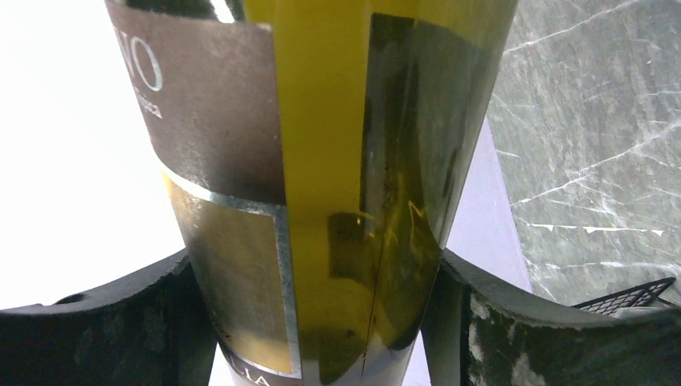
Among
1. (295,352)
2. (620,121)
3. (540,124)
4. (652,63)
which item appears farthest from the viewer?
(540,124)

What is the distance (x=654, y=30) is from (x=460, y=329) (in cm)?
33.3

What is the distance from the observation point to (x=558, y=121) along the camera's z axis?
0.41 m

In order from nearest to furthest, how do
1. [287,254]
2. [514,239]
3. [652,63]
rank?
1. [287,254]
2. [652,63]
3. [514,239]

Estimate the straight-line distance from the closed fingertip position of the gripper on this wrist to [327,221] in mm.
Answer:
91

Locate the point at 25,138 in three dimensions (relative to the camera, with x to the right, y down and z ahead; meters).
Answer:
(-0.446, -0.080, 0.487)

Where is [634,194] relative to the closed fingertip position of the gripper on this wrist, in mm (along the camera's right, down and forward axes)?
(290, -18, 180)

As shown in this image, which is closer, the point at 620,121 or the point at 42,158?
the point at 620,121

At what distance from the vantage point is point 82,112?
489mm

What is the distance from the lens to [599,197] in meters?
0.37

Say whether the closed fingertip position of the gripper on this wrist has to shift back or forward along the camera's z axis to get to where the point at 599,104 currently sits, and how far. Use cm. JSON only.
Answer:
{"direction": "forward", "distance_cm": 19.5}

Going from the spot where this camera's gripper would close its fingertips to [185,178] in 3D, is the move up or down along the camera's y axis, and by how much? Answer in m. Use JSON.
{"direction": "up", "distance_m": 0.020}

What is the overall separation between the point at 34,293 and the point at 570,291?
2.528ft

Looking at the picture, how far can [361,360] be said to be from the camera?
0.291 ft

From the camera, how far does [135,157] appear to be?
516mm

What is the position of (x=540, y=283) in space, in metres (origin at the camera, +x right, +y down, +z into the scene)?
(0.309, 0.135, 0.529)

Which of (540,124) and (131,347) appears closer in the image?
(131,347)

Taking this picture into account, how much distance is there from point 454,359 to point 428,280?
26 mm

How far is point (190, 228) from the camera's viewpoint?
6.9cm

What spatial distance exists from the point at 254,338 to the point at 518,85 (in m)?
0.50

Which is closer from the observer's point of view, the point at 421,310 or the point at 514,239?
the point at 421,310

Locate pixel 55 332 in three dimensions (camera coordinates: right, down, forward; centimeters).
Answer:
(-3.9, 1.9, 4.7)

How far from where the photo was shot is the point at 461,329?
9.3 cm

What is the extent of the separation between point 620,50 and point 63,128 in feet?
2.21

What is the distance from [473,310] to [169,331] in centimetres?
7.4

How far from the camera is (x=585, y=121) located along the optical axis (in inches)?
14.43

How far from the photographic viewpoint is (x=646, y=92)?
29.5 cm
